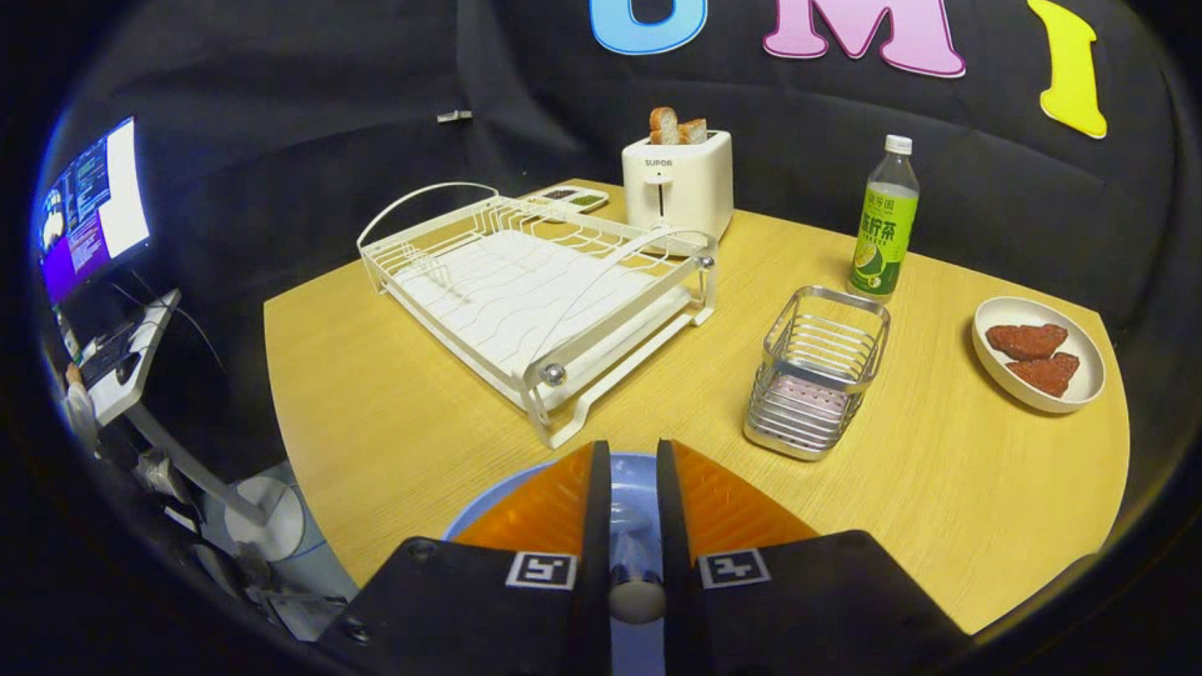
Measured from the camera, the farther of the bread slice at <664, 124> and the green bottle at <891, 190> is the bread slice.
